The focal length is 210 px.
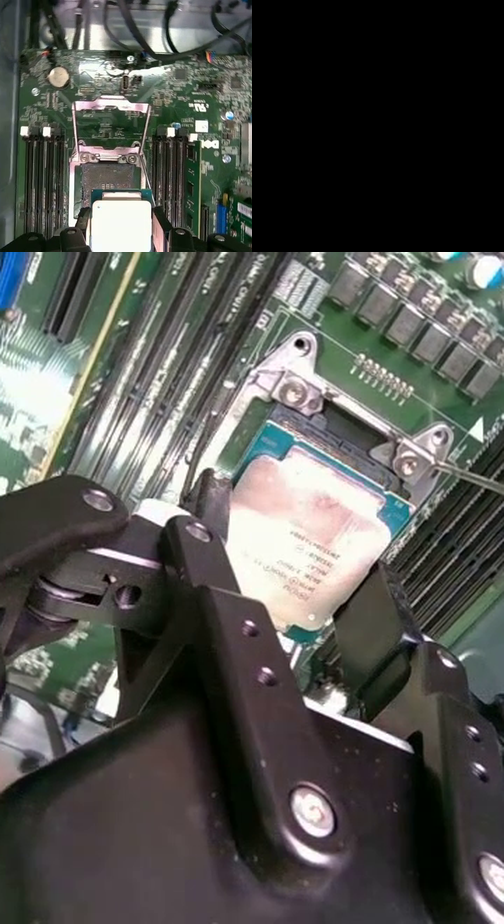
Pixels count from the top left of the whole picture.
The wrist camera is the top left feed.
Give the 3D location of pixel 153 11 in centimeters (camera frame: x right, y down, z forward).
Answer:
(3.0, -12.6, 23.2)

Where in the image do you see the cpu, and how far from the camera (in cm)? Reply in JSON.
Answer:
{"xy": [120, 223], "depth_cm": 14.7}

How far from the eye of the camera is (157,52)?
0.23 meters

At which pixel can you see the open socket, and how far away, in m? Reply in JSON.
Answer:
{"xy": [105, 181], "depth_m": 0.204}

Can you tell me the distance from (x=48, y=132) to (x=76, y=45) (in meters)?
0.10

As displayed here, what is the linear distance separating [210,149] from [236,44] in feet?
0.40

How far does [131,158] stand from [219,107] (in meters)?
0.10

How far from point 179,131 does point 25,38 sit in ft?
0.61

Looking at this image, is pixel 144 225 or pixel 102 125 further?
pixel 102 125

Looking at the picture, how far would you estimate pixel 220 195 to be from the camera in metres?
0.22

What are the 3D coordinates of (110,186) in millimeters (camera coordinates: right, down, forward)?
(-15, 59, 205)

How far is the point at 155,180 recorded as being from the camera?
21.0 centimetres

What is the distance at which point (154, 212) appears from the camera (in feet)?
0.47

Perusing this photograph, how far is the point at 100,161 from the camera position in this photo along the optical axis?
20.4 cm

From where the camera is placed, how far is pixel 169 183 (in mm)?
210

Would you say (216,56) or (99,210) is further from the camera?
(216,56)

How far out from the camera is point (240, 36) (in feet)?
0.74

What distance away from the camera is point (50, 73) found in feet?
0.66
